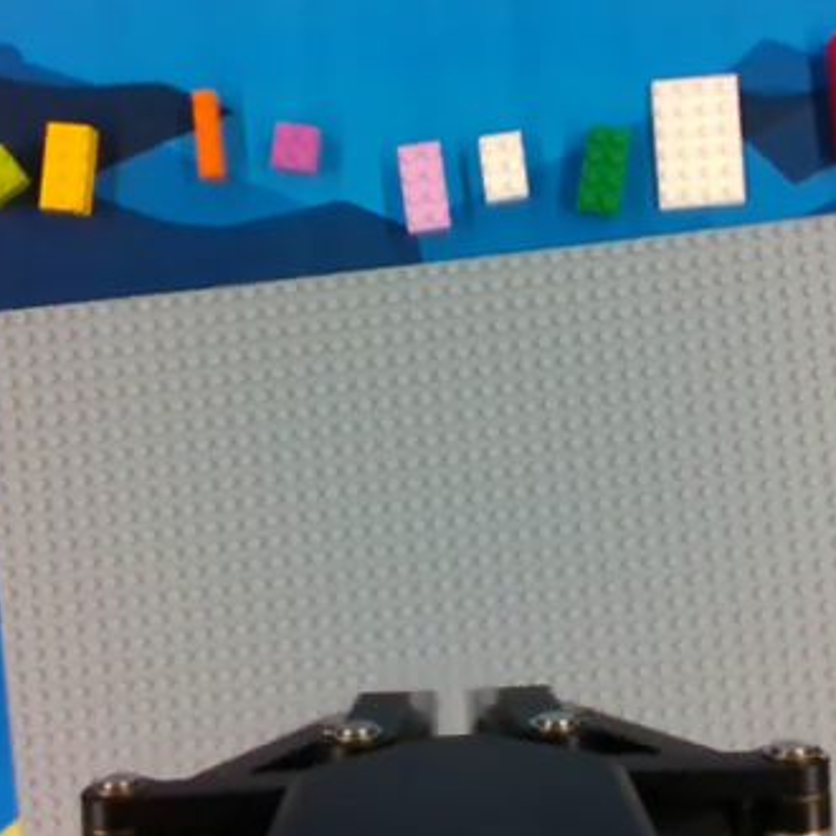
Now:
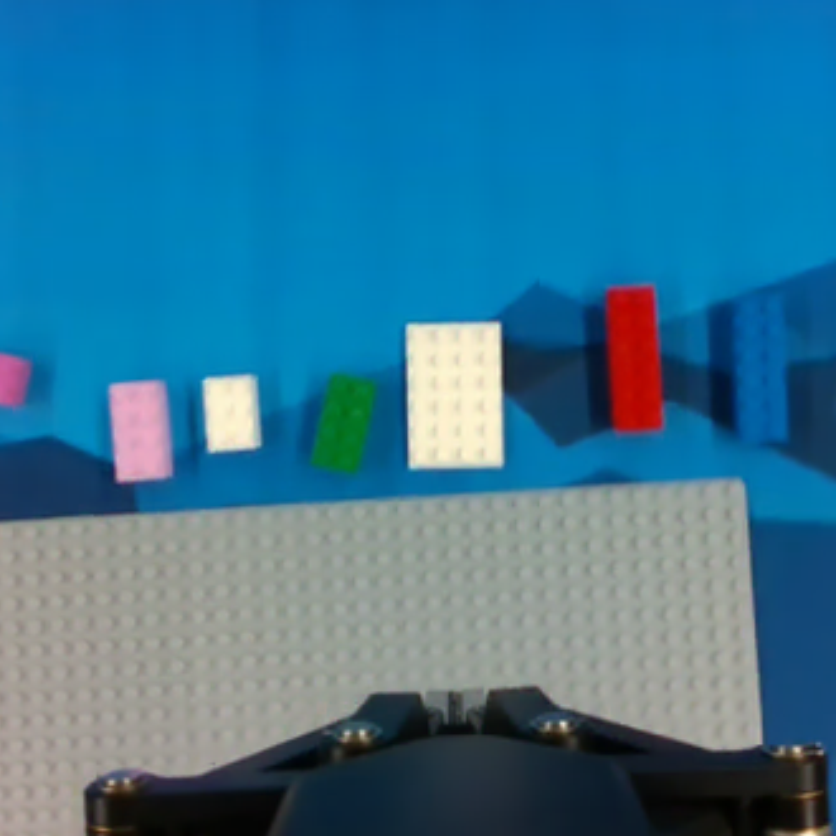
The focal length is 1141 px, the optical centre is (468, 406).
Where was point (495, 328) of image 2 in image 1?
[732, 79]
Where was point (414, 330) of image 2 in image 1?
[659, 86]
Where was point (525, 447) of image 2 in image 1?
[763, 183]
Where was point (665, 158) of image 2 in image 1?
out of view
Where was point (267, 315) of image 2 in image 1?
[526, 81]
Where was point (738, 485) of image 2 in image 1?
out of view
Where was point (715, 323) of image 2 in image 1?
out of view
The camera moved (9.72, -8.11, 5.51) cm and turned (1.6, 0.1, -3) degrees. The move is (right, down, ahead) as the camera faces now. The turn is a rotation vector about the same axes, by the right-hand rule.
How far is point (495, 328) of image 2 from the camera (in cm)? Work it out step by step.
In image 1: (732, 79)
Lens distortion: small
Corrected for the turn = (732, 79) rotated by (-1.6, -0.1, 3) degrees = (744, 127)
Parallax in x = 744 − 495 = 249 px
Pixels from centre = 744 − 468 = 276 px
Depth = (focal length × move right − pixels from centre × move ahead) ÷ parallax = (1141 × 9.72 − 276 × 5.51) ÷ 249 = (11090.52 − 1520.76) ÷ 249 = 9569.76 ÷ 249 = 38.4 cm
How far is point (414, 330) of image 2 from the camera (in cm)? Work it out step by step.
In image 1: (659, 86)
Lens distortion: small
Corrected for the turn = (659, 86) rotated by (-1.6, -0.1, 3) degrees = (671, 130)
Parallax in x = 671 − 414 = 257 px
Pixels from centre = 671 − 468 = 203 px
Depth = (focal length × move right − pixels from centre × move ahead) ÷ parallax = (1141 × 9.72 − 203 × 5.51) ÷ 257 = (11090.52 − 1118.53) ÷ 257 = 9971.99 ÷ 257 = 38.8 cm
